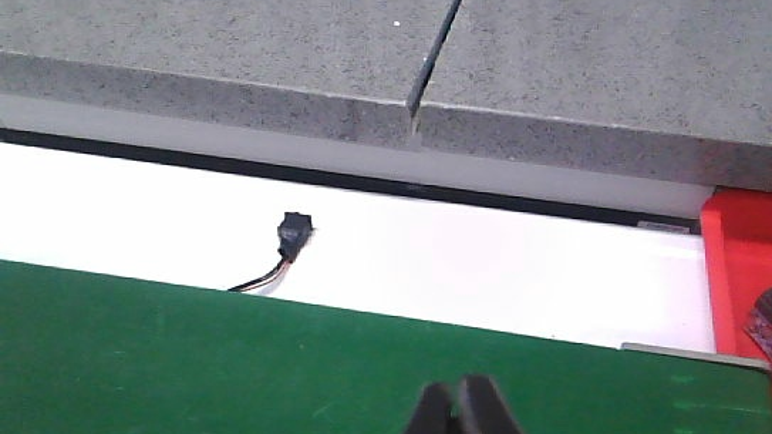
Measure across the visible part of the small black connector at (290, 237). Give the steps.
True span: about 3.6 cm
Edges: (281, 257), (302, 215)
Span in the image = sqrt((302 - 281)^2 + (257 - 215)^2) = 47 px
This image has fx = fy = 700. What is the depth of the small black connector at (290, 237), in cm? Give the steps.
Depth = focal length * true span / span in the image = 700 * 3.6 / 47 = 53.6 cm
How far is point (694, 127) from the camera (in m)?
0.469
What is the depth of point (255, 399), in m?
0.348
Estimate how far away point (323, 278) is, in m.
0.498
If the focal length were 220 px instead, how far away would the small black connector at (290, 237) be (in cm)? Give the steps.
Depth = focal length * true span / span in the image = 220 * 3.6 / 47 = 16.9 cm
